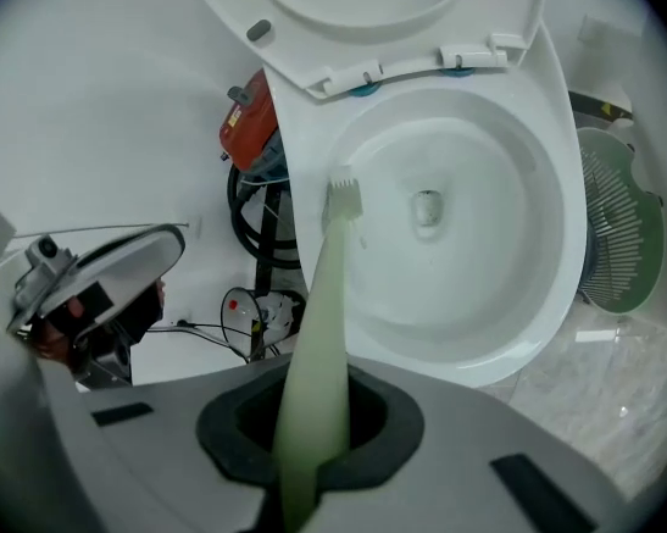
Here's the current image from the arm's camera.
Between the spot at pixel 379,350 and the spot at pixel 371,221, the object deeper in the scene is the spot at pixel 371,221.
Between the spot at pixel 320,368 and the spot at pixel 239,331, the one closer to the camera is the spot at pixel 320,368.
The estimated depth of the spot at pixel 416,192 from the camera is 406 millimeters.
